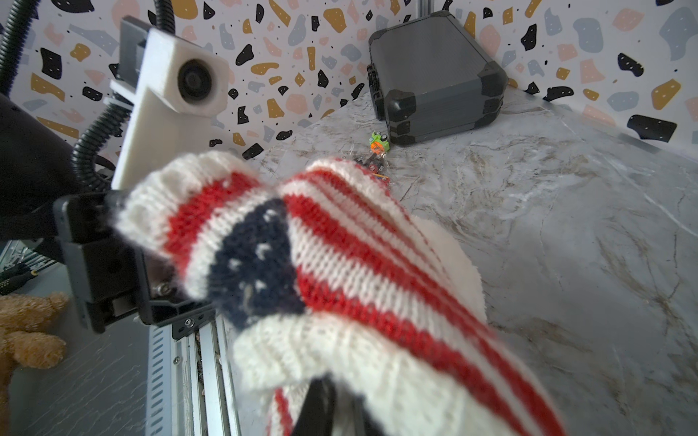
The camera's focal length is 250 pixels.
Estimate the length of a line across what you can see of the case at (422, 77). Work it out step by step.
Real size ~ 25.0 cm
Endpoints: (370, 91), (492, 60)
Size in the image = sqrt((492 - 370)**2 + (91 - 60)**2) = 126 px
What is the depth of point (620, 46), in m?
0.392
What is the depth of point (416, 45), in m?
0.553
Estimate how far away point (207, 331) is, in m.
0.396
